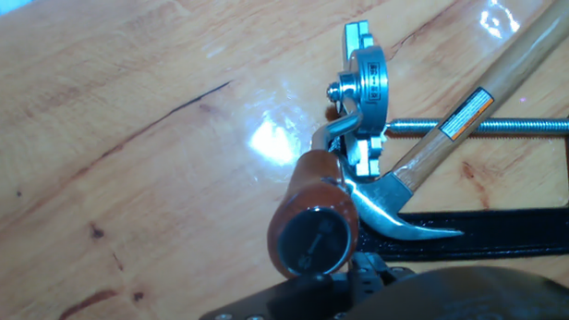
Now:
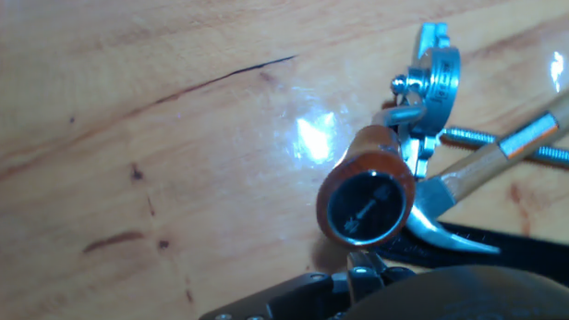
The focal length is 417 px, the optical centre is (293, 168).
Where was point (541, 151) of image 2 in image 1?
[483, 126]
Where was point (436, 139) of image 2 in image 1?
[381, 136]
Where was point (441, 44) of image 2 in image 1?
[366, 44]
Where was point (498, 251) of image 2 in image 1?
[461, 232]
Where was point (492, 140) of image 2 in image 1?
[435, 124]
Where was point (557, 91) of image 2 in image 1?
[487, 61]
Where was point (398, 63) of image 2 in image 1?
[331, 67]
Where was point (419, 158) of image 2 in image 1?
[370, 158]
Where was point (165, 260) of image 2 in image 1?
[143, 311]
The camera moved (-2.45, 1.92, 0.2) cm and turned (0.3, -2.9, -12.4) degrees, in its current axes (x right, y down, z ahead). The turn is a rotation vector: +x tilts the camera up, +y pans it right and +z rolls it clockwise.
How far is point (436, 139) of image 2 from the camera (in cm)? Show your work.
Same point in image 1: (381, 136)
Lens distortion: small
With the camera's turn undone = (381, 136) rotated by (-0.3, 2.9, 12.4) degrees = (408, 160)
Parallax in x = 408 − 436 = -28 px
Pixels from centre = 408 − 293 = 115 px
Depth = (focal length × move right − pixels from centre × move ahead) ÷ parallax = (417 × (-2.45) − 115 × 0.2) ÷ (-28) = (-1021.65 − 23) ÷ (-28) = -1044.65 ÷ (-28) = 37.3 cm
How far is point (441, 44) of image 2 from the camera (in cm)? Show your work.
Same point in image 1: (366, 44)
Lens distortion: small
With the camera's turn undone = (366, 44) rotated by (-0.3, 2.9, 12.4) degrees = (413, 66)
Parallax in x = 413 − 441 = -28 px
Pixels from centre = 413 − 293 = 120 px
Depth = (focal length × move right − pixels from centre × move ahead) ÷ parallax = (417 × (-2.45) − 120 × 0.2) ÷ (-28) = (-1021.65 − 24) ÷ (-28) = -1045.65 ÷ (-28) = 37.3 cm
